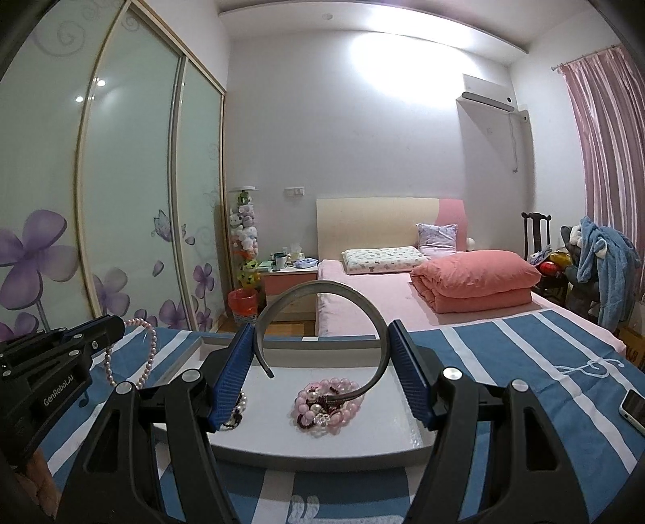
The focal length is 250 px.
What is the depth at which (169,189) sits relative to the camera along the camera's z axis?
4.407ft

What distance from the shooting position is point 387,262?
185.1 cm

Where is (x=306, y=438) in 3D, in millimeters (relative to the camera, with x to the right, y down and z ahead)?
(-17, 188, 216)

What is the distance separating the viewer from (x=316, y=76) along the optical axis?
200.1cm

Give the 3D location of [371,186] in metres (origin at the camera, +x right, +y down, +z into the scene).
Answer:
(0.461, -0.705, 2.226)

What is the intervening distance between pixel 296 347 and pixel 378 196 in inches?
82.59

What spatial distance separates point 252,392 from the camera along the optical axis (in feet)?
0.95

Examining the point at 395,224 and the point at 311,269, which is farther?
the point at 395,224

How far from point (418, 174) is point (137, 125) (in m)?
2.33

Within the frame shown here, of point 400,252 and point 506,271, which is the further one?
point 400,252

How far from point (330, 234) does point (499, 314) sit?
156.0 centimetres

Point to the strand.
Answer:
(153, 346)

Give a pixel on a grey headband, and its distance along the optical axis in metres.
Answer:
(324,287), 0.130 metres

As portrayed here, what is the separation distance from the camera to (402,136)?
2125 mm

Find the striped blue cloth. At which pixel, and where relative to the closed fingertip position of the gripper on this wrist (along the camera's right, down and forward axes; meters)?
(504, 355), offset (0.301, 0.119, 0.181)

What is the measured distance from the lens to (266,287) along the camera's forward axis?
2050 mm

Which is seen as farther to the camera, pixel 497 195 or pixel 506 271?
pixel 497 195

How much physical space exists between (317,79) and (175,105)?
1445mm

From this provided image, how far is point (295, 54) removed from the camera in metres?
1.94

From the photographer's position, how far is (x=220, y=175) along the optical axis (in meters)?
2.12
